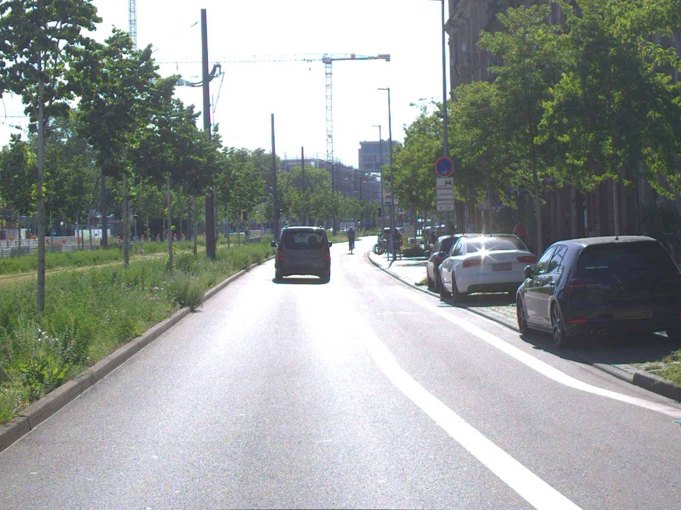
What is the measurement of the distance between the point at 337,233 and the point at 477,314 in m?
20.9

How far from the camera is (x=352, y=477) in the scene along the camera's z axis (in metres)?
9.39

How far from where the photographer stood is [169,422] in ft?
38.5

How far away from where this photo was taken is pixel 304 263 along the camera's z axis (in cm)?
4717

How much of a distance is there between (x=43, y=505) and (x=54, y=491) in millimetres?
390

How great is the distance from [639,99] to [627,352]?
40.3 ft

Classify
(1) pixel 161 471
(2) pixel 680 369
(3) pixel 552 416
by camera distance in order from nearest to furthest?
1. (1) pixel 161 471
2. (3) pixel 552 416
3. (2) pixel 680 369

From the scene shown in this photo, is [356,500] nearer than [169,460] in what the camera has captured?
Yes

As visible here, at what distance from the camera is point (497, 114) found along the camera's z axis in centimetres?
3905

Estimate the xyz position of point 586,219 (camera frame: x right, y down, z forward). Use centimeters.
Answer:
(1058, -150, 6291)

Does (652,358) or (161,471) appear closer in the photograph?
(161,471)

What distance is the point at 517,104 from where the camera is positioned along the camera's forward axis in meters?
38.0

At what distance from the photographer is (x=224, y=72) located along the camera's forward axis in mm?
54185

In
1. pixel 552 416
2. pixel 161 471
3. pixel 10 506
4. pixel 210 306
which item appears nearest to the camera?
pixel 10 506

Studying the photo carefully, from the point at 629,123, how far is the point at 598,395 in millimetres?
15150

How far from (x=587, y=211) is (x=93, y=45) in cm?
4533

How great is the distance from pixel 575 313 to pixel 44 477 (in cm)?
1092

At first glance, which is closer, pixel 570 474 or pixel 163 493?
pixel 163 493

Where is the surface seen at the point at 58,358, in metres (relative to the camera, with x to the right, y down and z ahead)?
(-2.84, 1.04, 14.65)

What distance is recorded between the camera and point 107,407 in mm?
12679

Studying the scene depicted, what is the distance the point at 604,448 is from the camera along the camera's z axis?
10.7 metres

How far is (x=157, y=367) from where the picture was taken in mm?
16323

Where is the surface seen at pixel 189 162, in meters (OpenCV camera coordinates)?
(-4.09, -2.48, 39.39)
